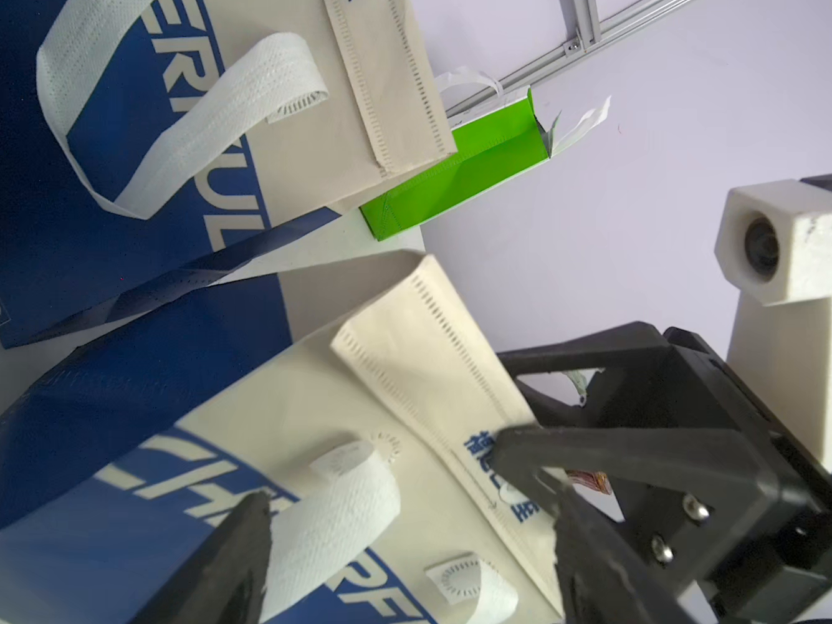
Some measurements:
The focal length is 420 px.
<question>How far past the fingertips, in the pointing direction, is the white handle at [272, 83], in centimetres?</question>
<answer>11.8</answer>
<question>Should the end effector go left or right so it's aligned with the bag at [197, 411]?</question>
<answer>left</answer>
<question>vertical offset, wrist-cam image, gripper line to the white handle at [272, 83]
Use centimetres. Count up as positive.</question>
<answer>+7.8</answer>
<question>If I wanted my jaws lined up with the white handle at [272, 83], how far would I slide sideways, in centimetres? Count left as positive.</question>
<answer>+5.7</answer>
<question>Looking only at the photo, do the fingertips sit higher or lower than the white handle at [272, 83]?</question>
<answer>lower</answer>
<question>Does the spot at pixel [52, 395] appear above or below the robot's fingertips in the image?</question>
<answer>above</answer>
